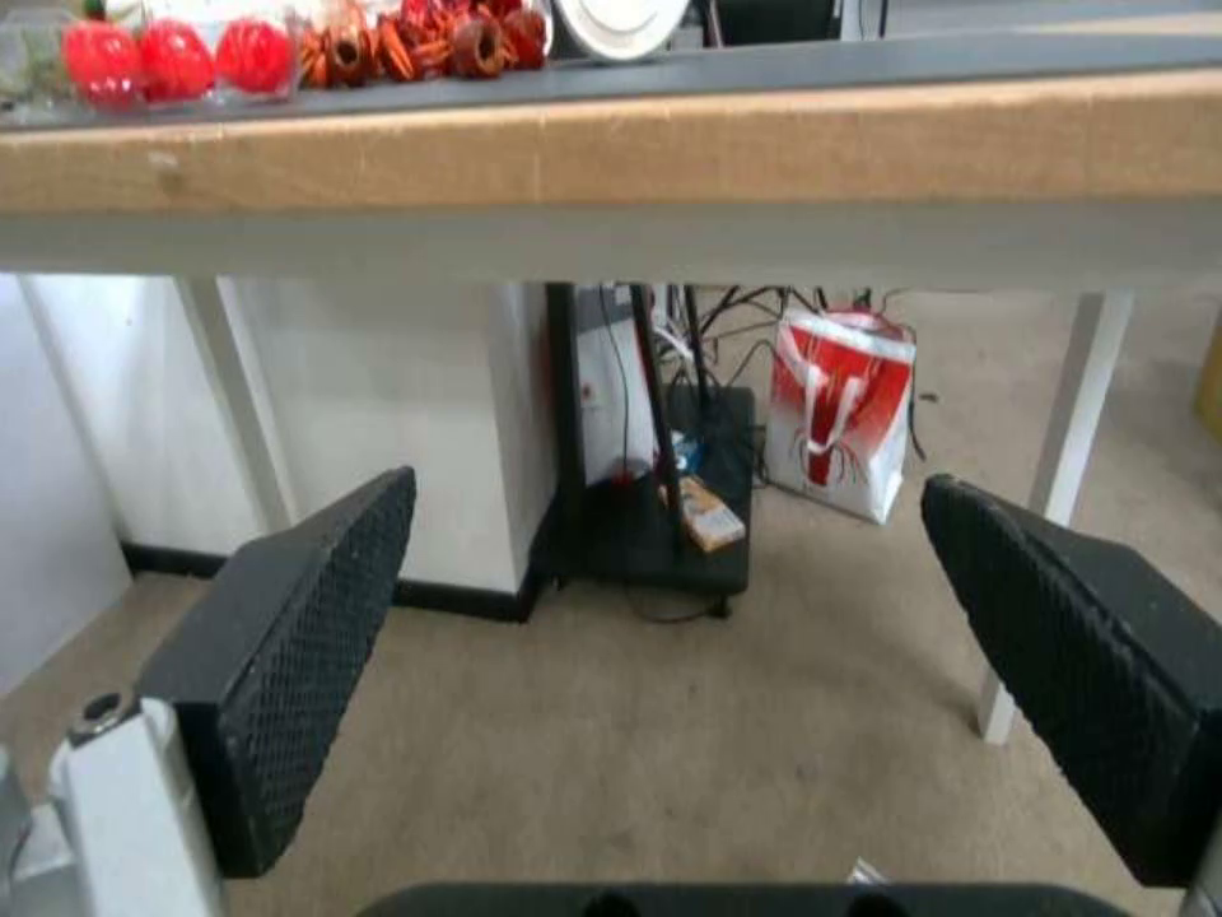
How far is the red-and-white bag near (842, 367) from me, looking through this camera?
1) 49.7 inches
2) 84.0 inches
1) 49.7 inches

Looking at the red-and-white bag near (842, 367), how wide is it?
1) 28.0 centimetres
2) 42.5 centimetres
1) 28.0 centimetres

